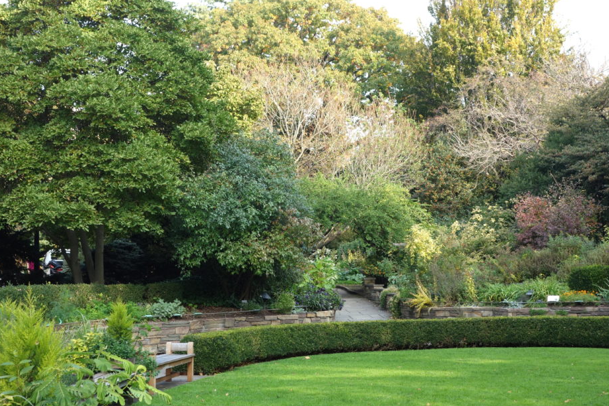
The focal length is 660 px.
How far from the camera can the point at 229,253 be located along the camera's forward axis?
13.8 meters

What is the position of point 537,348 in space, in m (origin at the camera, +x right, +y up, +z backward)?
(4.26, -2.67, -12.07)

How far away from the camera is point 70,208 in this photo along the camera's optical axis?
44.8 feet

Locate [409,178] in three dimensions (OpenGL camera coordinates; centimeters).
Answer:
(409, 94, -2552)

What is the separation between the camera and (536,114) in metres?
24.9

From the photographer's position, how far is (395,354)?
11796mm

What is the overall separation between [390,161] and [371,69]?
8.52m

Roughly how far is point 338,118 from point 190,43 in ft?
32.1

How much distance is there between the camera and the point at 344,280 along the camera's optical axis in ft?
79.9

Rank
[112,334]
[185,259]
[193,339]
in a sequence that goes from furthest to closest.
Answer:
[185,259]
[193,339]
[112,334]

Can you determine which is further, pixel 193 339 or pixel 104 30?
pixel 104 30

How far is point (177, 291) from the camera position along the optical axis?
15259 millimetres

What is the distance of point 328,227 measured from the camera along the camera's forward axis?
19.8 metres

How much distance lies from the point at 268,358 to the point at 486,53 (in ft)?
68.7

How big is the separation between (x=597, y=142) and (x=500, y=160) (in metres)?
6.34

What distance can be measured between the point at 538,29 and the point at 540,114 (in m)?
7.07

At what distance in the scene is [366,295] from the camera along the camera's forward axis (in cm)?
2173

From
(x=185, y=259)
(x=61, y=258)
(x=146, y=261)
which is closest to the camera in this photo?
(x=185, y=259)

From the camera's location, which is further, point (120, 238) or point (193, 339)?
point (120, 238)

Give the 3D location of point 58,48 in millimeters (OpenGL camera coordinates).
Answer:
(-5447, 3424, -14527)

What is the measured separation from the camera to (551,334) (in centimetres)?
1230

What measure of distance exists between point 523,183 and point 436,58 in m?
9.80

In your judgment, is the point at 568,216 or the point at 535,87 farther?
the point at 535,87
